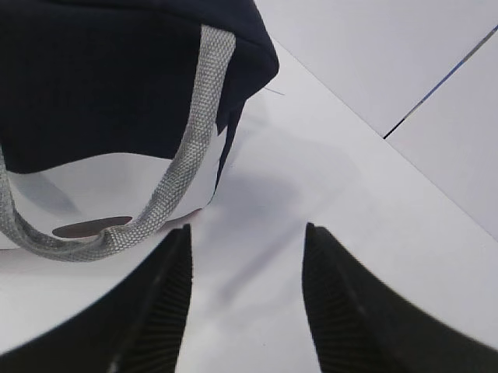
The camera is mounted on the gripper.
- Along the line the hand is pointing, how far ahead of the fingertips does the lunch bag at 100,78 lie, in centimetres?
- 10 centimeters.
- Before approaching the lunch bag at 100,78, how far must I move horizontally and vertically to be lined up, in centimetres?
- Left 7 centimeters, up 4 centimeters.
